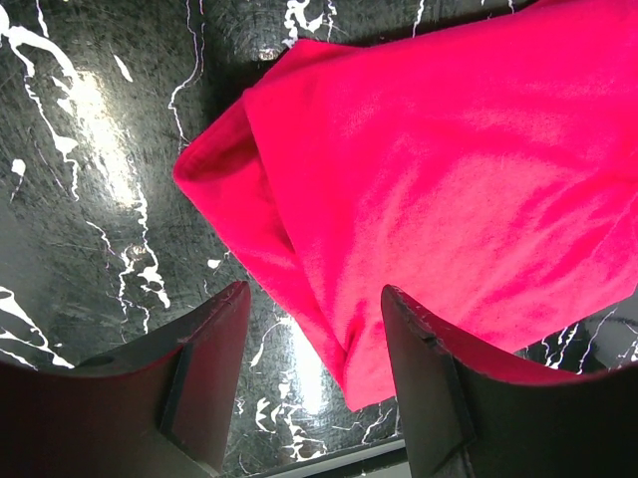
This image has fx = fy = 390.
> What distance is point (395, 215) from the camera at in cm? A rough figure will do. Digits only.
18
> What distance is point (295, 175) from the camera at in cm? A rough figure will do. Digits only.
16
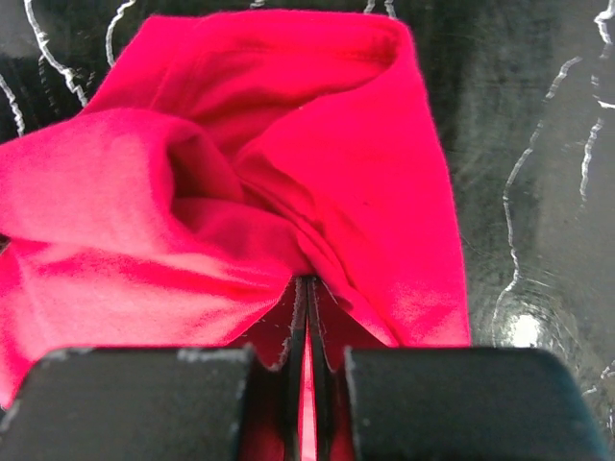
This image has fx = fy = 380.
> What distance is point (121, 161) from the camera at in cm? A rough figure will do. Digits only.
11
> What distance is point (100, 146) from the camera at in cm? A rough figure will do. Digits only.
11
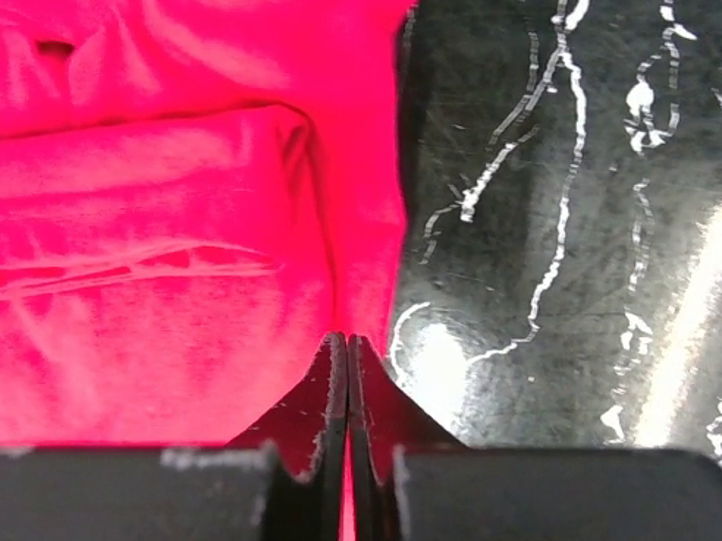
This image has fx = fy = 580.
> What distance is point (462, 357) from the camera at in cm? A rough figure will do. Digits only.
20
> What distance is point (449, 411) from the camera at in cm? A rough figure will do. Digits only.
20
